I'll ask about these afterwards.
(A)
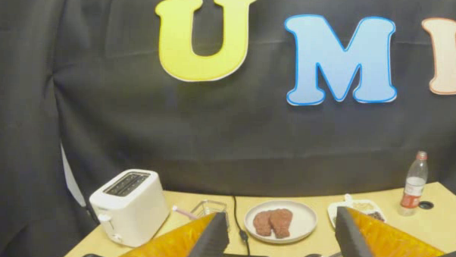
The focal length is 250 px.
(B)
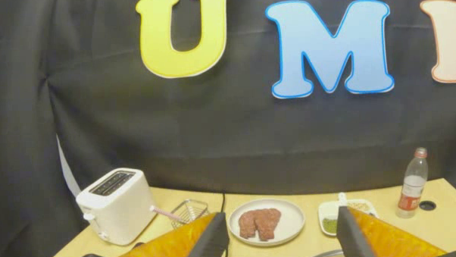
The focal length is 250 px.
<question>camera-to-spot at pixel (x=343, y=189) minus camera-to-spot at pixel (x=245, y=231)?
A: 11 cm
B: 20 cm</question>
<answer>A</answer>
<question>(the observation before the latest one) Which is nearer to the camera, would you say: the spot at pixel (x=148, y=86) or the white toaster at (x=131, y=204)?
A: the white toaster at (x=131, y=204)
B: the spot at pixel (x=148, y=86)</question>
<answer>A</answer>
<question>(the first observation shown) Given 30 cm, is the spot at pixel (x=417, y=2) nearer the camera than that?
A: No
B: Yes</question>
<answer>A</answer>
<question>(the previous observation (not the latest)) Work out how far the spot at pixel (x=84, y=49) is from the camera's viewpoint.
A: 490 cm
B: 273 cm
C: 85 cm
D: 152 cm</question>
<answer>C</answer>
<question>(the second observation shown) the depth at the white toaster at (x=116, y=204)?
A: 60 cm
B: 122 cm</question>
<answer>A</answer>
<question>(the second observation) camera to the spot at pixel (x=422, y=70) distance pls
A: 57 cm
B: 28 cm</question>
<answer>A</answer>
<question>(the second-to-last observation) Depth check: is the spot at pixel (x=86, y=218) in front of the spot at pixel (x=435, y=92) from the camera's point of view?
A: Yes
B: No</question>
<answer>B</answer>
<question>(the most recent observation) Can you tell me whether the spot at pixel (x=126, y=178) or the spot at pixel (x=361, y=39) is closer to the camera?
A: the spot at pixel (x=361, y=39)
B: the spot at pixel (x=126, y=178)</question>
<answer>A</answer>
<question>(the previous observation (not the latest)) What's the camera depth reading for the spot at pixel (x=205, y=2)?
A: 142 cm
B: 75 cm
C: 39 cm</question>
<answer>B</answer>
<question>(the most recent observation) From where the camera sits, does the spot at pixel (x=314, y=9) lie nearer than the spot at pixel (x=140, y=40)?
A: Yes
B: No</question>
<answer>A</answer>
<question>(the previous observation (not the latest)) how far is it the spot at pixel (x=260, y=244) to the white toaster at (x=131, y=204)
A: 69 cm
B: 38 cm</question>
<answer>B</answer>
